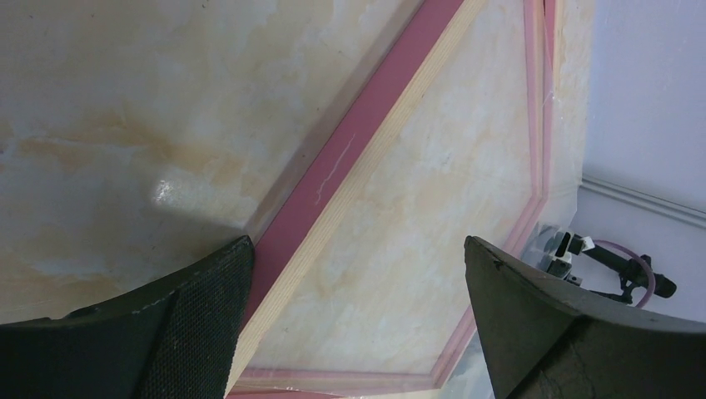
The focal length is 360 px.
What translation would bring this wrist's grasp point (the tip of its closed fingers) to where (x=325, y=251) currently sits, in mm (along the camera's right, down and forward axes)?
(-18, 9, 49)

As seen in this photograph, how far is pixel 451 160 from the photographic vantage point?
27.4cm

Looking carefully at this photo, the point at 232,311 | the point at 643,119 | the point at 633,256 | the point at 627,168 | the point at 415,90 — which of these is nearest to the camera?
the point at 232,311

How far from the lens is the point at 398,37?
0.174 m

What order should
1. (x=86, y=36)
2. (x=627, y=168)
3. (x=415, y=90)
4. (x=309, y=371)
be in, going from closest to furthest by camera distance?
1. (x=86, y=36)
2. (x=415, y=90)
3. (x=309, y=371)
4. (x=627, y=168)

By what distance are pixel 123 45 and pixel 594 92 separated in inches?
25.60

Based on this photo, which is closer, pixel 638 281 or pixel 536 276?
pixel 536 276

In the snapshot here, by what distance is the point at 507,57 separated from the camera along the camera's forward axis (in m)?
0.275

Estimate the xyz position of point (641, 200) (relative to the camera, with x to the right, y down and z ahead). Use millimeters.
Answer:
(692, 3, 870)

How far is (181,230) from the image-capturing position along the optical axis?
0.420 ft

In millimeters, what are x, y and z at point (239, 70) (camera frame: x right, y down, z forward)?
(-40, -44, 121)

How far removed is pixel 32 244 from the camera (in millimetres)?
96

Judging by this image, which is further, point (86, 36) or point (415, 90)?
point (415, 90)

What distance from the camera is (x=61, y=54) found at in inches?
3.39

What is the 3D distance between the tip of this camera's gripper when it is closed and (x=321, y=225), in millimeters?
19

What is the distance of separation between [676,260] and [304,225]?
40.24 inches

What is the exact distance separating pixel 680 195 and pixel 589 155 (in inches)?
8.71

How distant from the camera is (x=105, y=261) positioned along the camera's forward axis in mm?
112

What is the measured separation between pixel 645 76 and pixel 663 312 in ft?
2.022

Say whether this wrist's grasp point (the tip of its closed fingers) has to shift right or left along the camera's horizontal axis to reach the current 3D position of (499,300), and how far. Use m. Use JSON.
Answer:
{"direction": "right", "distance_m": 0.043}

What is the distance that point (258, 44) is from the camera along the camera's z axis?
12.2cm

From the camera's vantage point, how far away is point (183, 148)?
11.7cm

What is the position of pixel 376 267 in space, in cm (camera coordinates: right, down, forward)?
(1.2, 4.7, 25.0)

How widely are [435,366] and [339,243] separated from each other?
36.6 cm

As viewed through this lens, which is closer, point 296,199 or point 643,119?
point 296,199

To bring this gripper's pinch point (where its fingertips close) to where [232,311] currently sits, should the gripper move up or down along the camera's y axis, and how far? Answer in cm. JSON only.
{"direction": "down", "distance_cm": 1.9}

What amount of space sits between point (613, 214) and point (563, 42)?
735 millimetres
